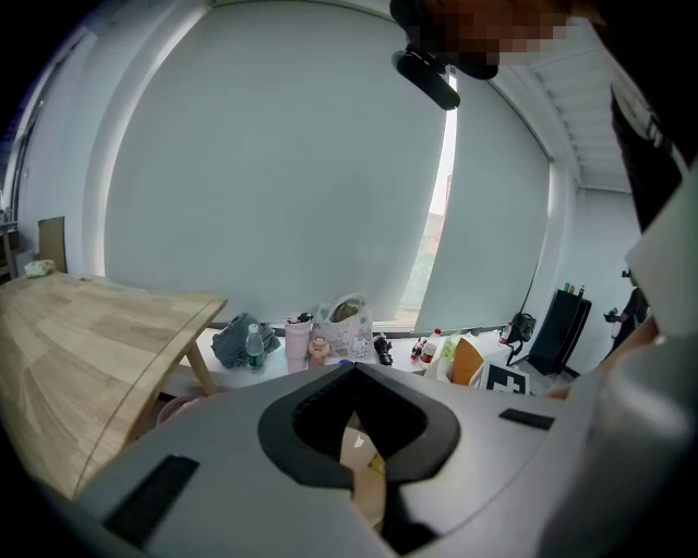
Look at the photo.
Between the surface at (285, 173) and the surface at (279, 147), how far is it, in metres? It's about 0.119 metres.
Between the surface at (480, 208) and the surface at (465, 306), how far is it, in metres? It's about 0.668 metres.
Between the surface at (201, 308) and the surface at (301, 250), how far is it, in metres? It's about 0.447 metres.
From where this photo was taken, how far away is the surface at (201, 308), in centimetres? Estimated at 32.8 centimetres.
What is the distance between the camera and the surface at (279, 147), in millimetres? Depth: 534 millimetres.
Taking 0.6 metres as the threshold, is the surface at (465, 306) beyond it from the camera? yes
